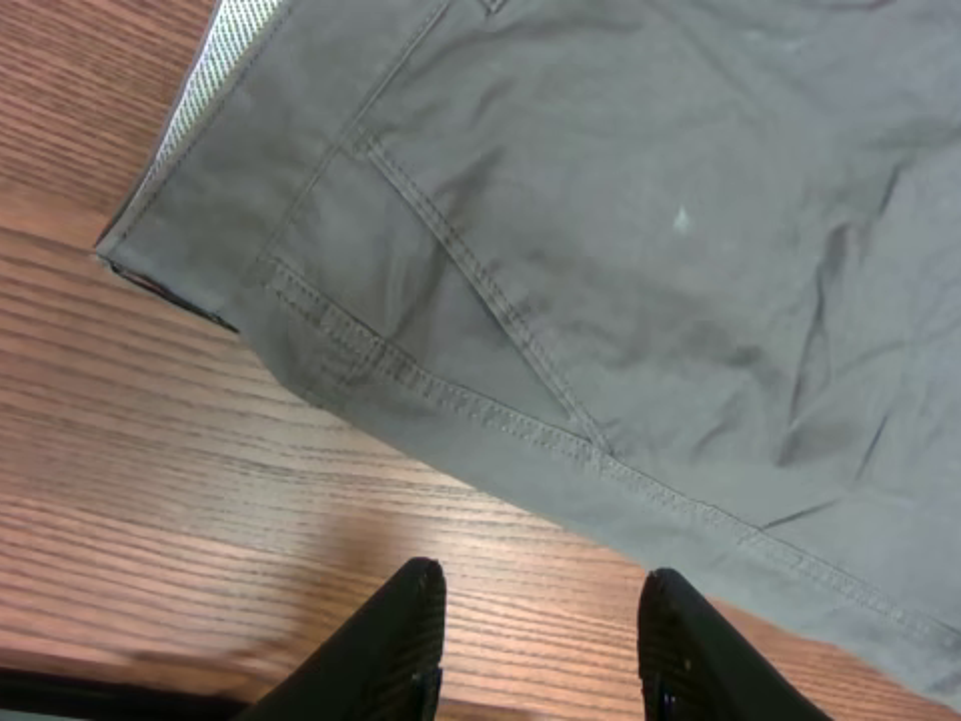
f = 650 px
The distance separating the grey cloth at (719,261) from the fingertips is 18.0 cm.
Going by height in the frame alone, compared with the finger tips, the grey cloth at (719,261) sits higher.
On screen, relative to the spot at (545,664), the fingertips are higher.
